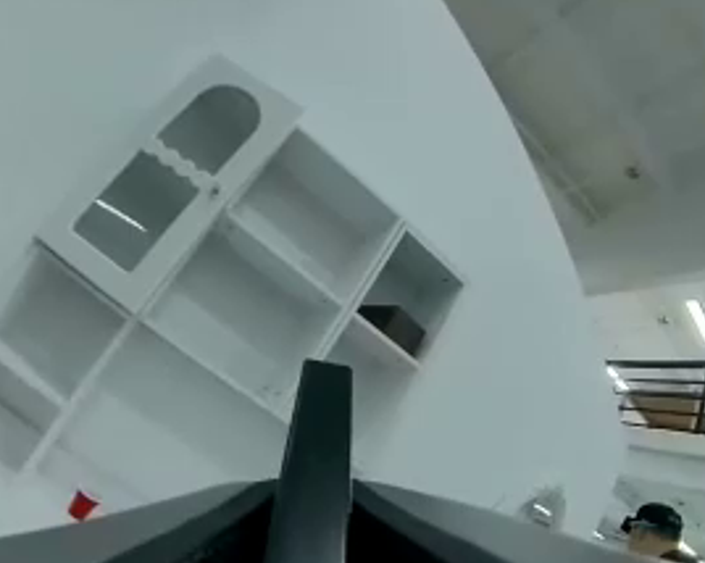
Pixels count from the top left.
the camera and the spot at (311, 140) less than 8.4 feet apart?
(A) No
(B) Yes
B

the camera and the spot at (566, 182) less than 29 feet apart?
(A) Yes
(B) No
A

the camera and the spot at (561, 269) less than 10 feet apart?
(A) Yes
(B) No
A

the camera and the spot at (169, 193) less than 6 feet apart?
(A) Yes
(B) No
A

